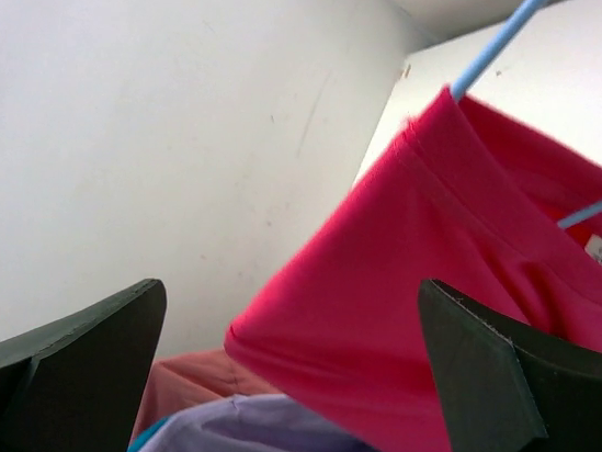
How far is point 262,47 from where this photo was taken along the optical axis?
29.03 inches

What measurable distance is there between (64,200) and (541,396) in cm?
64.5

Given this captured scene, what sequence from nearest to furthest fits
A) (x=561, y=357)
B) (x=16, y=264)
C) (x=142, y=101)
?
1. (x=561, y=357)
2. (x=16, y=264)
3. (x=142, y=101)

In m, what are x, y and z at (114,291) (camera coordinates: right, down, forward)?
(-0.277, 0.097, 0.634)

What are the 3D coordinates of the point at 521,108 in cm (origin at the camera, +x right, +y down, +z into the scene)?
(31.0, -16.6, 60.0)

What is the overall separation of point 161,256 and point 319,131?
364 mm

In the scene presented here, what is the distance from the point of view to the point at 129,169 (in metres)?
0.638

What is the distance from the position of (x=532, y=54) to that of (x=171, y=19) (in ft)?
1.775

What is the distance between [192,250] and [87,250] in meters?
0.154

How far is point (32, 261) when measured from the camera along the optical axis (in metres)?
0.579

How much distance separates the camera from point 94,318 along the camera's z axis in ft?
0.350

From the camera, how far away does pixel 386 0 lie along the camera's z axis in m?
0.867

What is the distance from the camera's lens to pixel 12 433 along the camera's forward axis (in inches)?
2.92

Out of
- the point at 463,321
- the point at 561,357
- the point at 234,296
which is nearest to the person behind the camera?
the point at 561,357

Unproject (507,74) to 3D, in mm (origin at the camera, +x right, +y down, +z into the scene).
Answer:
(314, -231, 652)

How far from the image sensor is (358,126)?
0.851m

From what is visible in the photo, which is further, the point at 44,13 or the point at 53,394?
the point at 44,13

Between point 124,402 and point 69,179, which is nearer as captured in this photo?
point 124,402

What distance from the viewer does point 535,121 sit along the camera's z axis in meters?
0.572

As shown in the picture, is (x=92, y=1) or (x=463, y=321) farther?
(x=92, y=1)

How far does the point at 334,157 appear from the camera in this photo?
827mm

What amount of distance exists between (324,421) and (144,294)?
0.992ft

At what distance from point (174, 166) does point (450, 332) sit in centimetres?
61.6
